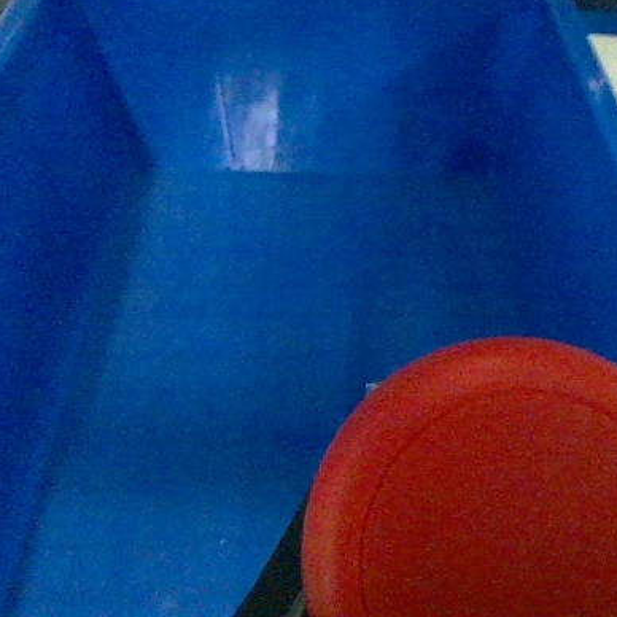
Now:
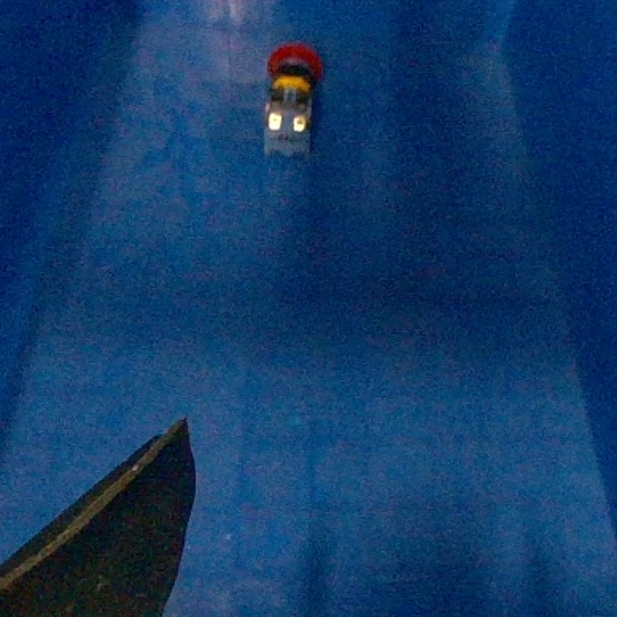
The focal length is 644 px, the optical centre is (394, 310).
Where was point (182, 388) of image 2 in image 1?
[183, 541]
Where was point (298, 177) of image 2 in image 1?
[297, 317]
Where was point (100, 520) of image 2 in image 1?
on the gripper
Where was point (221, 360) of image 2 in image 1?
[222, 509]
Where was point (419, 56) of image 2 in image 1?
[411, 189]
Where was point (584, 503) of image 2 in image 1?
out of view
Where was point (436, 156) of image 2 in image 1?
[428, 289]
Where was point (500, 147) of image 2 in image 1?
[489, 276]
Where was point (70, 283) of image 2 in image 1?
[82, 437]
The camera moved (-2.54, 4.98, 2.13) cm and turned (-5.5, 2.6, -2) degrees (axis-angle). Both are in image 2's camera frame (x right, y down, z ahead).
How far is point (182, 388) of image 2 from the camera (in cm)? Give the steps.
In image 1: (183, 541)
Lens distortion: small
Without the rotation = (183, 541) rotated by (5.5, -2.6, 2) degrees = (150, 469)
Shift in y = 469 − 388 = 81 px
Pixels from centre = 469 − 310 = 159 px
Depth = (focal length × move down − pixels from centre × move ahead) ÷ shift = (644 × 4.98 − 159 × 2.13) ÷ 81 = (3207.12 − 338.67) ÷ 81 = 2868.45 ÷ 81 = 35.4 cm
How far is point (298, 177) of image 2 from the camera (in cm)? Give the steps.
In image 1: (297, 317)
Lens distortion: small
Without the rotation = (297, 317) rotated by (5.5, -2.6, 2) degrees = (267, 251)
Shift in y = 251 − 177 = 74 px
Pixels from centre = 251 − 310 = -59 px
Depth = (focal length × move down − pixels from centre × move ahead) ÷ shift = (644 × 4.98 − (-59) × 2.13) ÷ 74 = (3207.12 − (-125.67)) ÷ 74 = 3332.79 ÷ 74 = 45.0 cm
